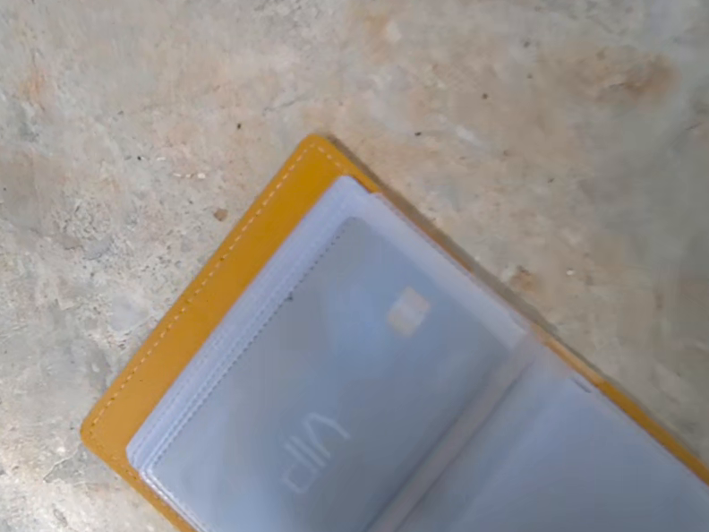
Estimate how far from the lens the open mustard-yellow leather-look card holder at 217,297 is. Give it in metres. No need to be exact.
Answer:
I'd estimate 0.16 m.
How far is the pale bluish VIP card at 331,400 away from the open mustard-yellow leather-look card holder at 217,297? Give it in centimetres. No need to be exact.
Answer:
That's roughly 4 cm.
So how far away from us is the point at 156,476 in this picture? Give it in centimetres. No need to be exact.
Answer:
Somewhere near 15 cm.
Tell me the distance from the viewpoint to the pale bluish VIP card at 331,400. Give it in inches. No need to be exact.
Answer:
Estimated at 6 in.
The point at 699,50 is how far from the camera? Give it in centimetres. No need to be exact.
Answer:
Around 20 cm.
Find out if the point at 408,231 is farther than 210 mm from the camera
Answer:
No.
